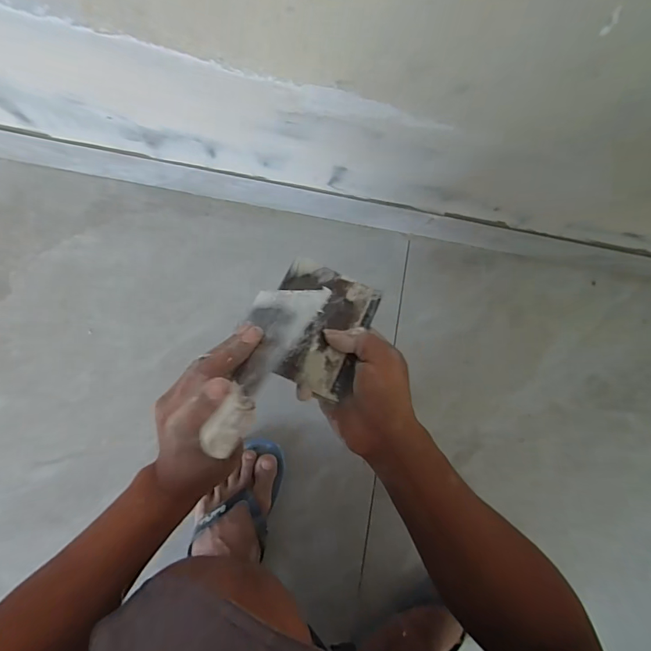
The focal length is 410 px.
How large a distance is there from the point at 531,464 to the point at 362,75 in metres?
0.590

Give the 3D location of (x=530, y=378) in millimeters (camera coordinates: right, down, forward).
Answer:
(319, 82, 641)

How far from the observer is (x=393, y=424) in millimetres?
323

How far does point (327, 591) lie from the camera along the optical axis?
1.926 feet

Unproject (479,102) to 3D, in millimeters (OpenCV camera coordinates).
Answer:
(106, -154, 285)

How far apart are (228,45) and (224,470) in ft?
0.989

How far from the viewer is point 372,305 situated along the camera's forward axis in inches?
15.05

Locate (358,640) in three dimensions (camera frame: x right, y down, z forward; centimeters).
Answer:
(4.7, 43.9, 57.6)

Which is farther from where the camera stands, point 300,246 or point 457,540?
point 300,246

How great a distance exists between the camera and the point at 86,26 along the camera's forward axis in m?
0.260

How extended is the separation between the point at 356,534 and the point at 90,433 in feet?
1.293

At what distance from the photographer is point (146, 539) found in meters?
0.331

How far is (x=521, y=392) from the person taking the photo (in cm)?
62.8

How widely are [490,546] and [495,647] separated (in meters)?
0.089

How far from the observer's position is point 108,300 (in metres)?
0.555

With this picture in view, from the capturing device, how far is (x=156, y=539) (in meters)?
0.335

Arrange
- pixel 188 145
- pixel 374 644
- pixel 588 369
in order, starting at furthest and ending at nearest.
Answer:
pixel 588 369, pixel 374 644, pixel 188 145

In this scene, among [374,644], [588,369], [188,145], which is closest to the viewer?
[188,145]

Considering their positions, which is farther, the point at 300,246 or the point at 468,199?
the point at 300,246

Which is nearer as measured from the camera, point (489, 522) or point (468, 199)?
point (489, 522)

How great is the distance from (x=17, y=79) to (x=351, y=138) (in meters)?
0.276

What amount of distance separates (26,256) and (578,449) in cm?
82.6

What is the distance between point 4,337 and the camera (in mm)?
541
